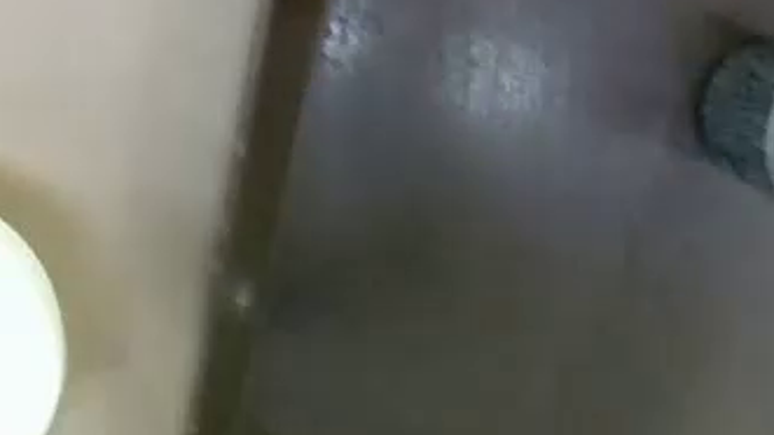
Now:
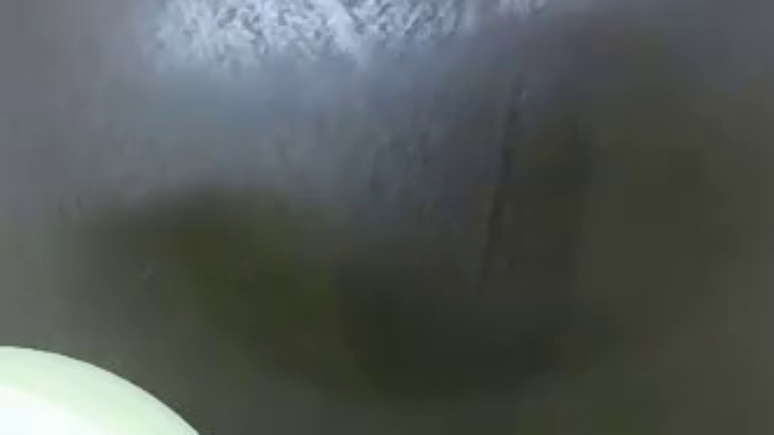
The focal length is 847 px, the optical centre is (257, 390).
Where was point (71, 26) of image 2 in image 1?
[481, 155]
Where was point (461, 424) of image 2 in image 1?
out of view
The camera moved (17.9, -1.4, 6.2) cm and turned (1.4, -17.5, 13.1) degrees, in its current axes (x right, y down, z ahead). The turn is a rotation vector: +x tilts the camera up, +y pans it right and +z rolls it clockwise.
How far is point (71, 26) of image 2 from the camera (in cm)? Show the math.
Same point in image 1: (481, 155)
Lens distortion: too large to triangulate
Depth by eye ~ 18.1 cm
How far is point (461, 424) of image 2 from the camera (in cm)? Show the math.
Same point in image 1: out of view, so can't triangulate
Depth by eye ~ 20.9 cm
